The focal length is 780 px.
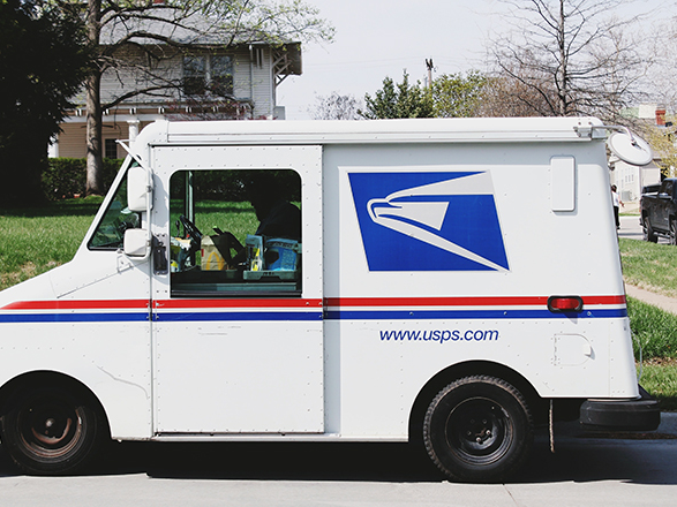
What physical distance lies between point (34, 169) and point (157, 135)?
17.5 meters

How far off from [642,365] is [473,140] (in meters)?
4.44

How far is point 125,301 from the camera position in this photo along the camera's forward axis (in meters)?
5.24

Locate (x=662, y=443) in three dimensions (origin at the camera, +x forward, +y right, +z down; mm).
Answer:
(6611, 2709, 1587)

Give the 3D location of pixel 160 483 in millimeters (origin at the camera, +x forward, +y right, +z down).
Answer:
(5424, -1236, 1601)

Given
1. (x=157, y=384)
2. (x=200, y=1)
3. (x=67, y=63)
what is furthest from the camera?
(x=200, y=1)

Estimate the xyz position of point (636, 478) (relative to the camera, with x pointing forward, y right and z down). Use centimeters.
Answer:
(566, 213, 162)

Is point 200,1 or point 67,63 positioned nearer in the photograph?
point 67,63

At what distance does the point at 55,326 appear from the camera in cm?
525

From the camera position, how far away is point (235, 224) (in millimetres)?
5649

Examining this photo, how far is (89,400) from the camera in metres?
5.35

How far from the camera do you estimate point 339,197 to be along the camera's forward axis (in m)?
5.30

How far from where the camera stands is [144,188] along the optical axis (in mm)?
5146

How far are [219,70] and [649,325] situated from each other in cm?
2767

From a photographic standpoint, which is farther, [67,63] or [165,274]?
[67,63]

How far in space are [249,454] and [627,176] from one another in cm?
6125

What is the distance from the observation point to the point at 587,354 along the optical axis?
207 inches

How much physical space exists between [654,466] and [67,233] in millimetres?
10767

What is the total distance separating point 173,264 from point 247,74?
33.2m

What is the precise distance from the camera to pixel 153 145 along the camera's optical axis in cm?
526

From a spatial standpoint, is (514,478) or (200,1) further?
(200,1)

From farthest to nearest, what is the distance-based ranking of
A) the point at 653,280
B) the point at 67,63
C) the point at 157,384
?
the point at 67,63 > the point at 653,280 > the point at 157,384

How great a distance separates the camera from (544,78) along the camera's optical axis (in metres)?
17.1
